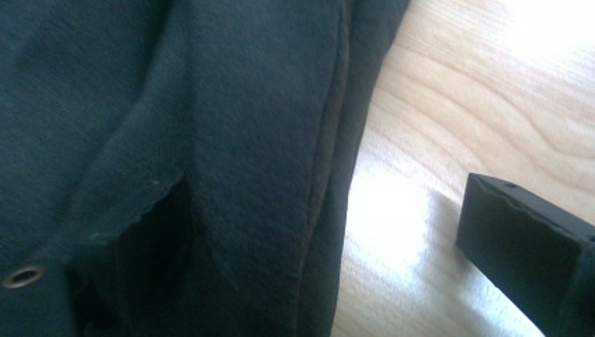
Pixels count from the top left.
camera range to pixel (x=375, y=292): 0.097 m
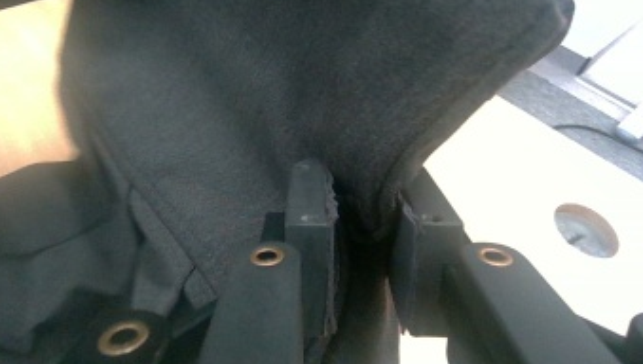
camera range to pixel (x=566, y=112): 1.446 m
